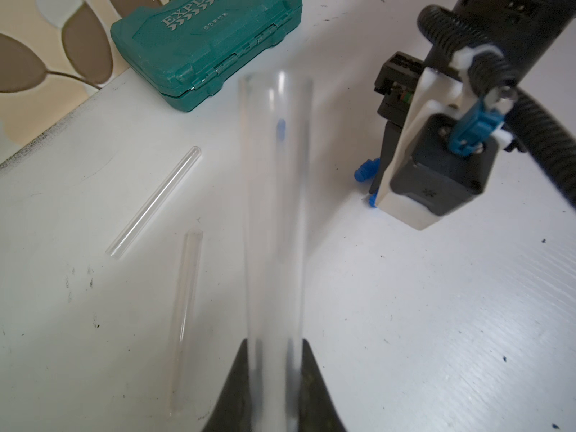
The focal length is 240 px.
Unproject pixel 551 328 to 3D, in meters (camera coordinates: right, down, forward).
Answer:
(0.198, 0.079, 0.193)

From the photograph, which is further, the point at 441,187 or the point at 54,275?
the point at 54,275

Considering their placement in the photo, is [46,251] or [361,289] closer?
[361,289]

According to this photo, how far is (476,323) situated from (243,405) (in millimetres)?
213

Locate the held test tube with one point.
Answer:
[275,225]

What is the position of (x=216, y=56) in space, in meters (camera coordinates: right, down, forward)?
(-0.093, -0.194, 0.309)

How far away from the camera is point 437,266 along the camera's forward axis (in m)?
0.218

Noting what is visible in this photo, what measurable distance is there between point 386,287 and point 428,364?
0.058 m

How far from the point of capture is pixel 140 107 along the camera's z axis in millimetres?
348

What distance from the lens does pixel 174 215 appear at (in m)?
0.266

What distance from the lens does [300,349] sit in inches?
3.34

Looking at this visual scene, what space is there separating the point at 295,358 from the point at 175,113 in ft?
1.151

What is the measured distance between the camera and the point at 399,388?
0.609ft

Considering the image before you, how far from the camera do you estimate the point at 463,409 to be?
0.583 ft

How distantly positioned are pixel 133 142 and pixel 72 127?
12.1cm

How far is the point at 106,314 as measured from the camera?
229 millimetres

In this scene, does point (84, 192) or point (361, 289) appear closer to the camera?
point (361, 289)

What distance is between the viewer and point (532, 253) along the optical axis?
21.5cm
